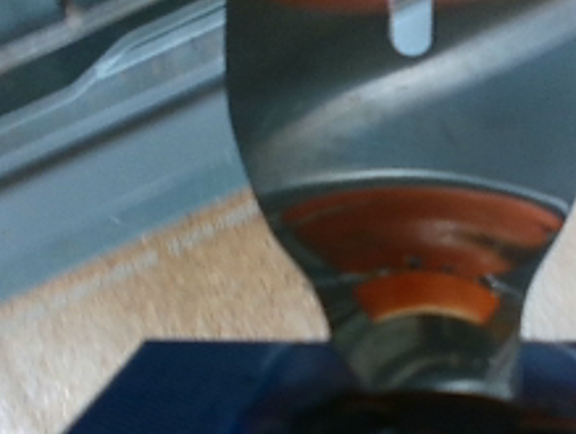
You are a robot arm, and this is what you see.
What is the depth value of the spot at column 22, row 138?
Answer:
167 mm.
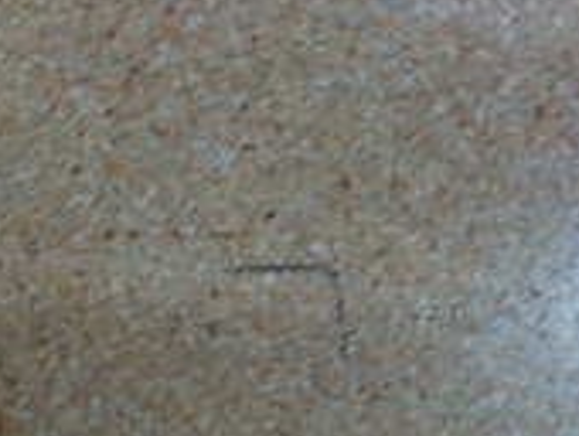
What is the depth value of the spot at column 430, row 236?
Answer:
151 mm.
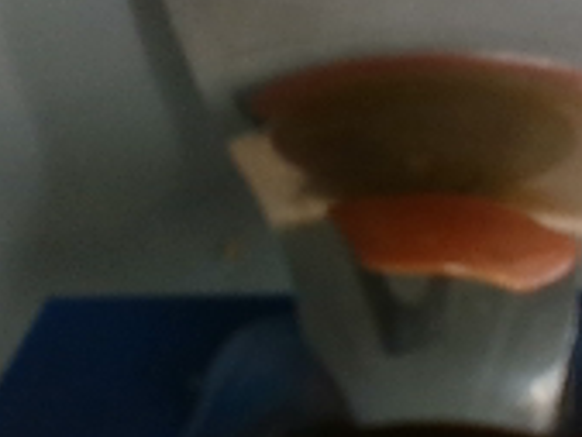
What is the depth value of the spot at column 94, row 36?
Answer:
97 mm.
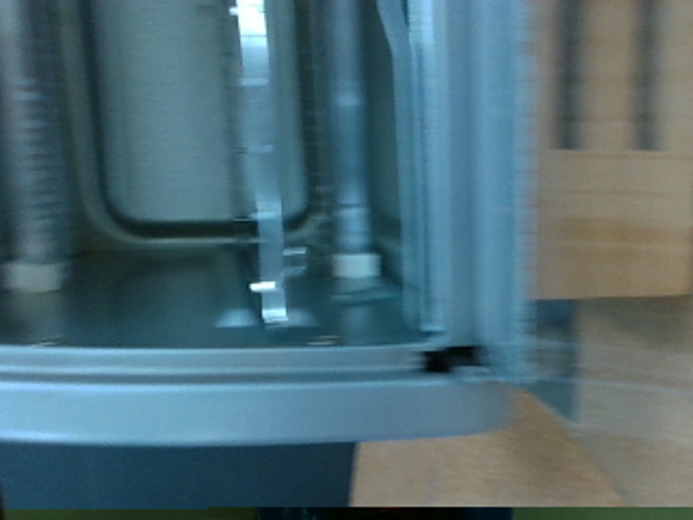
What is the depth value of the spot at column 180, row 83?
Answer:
388 mm.
